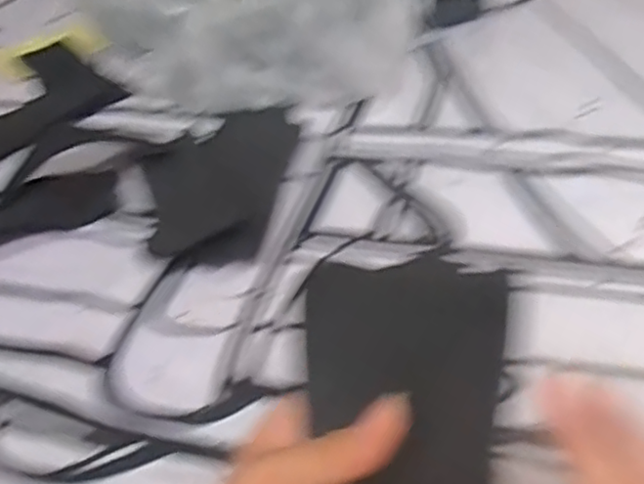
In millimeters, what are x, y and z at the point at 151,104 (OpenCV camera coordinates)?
(-185, -154, 752)

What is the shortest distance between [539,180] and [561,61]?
0.193 metres

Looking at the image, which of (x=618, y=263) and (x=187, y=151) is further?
(x=187, y=151)

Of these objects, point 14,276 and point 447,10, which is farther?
point 447,10

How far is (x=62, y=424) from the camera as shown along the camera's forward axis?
0.451 m

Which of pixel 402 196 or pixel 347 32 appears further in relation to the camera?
pixel 347 32

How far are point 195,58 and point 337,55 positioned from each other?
0.142 meters

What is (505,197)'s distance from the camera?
1.765 feet

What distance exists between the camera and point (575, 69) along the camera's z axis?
0.648 meters

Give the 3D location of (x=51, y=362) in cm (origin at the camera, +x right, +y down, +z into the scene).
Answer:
(-18.9, 8.5, 49.2)

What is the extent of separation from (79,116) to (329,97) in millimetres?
300

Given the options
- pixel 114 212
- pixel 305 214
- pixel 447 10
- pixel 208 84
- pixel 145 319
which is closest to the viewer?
pixel 145 319

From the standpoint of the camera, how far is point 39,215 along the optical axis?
0.616 meters

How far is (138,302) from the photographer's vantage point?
0.526 meters

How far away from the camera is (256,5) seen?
0.640m

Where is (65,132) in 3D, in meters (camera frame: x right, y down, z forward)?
(-0.281, -0.123, 0.768)

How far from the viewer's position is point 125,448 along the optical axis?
42.9 centimetres

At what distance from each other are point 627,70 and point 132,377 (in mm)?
548

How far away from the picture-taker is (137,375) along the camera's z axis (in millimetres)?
466

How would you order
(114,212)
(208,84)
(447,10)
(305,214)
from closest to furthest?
(305,214)
(114,212)
(208,84)
(447,10)

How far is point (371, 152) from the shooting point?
61.7 centimetres

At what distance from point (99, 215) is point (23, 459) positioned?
0.237 metres

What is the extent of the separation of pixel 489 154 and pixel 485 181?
0.114 feet
